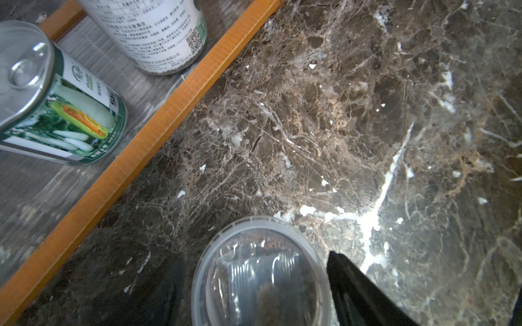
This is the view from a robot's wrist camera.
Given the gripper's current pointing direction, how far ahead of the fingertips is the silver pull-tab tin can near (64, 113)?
5.4 centimetres.

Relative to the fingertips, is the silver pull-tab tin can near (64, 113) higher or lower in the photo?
The silver pull-tab tin can near (64, 113) is higher in the photo.

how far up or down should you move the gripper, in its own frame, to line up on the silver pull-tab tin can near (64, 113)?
Move 5.9 centimetres up.

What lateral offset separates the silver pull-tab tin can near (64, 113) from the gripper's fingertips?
It's 12.3 centimetres left.

